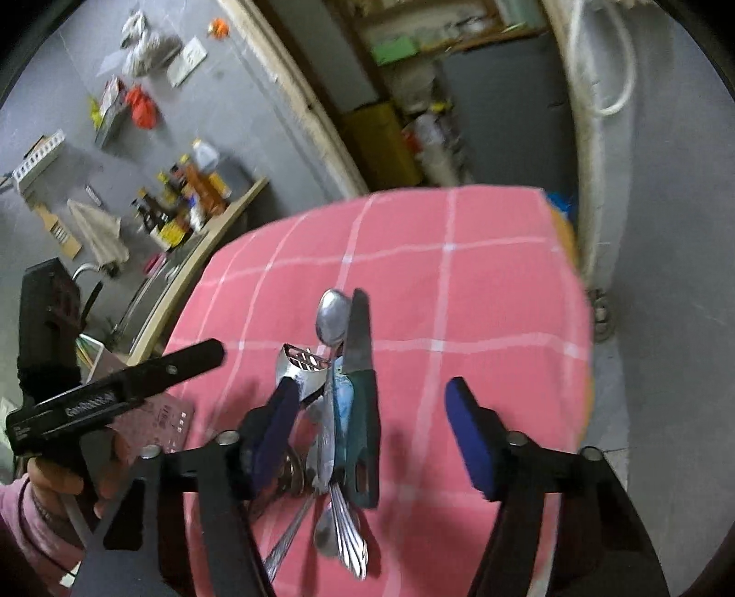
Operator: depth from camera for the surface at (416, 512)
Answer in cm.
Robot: Around 12.8 cm
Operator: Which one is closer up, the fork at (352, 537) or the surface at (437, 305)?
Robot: The fork at (352, 537)
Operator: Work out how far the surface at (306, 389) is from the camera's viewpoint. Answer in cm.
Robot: Around 20.9 cm
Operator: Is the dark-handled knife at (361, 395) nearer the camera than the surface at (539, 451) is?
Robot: Nope
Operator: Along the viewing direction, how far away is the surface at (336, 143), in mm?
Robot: Around 697 mm
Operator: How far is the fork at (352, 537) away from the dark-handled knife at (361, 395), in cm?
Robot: Around 9.6 cm
